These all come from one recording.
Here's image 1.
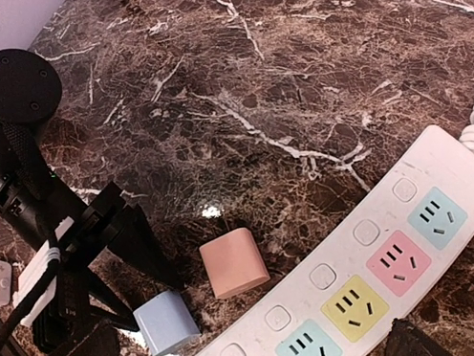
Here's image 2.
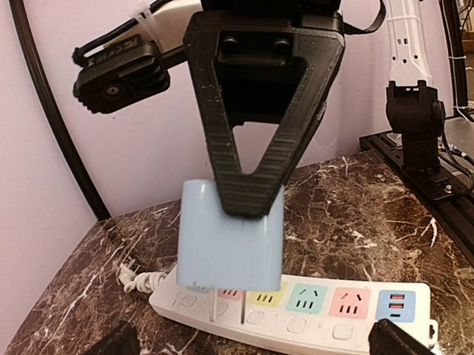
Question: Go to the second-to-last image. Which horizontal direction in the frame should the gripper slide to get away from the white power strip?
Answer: left

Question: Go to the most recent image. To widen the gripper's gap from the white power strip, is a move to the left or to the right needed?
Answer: left

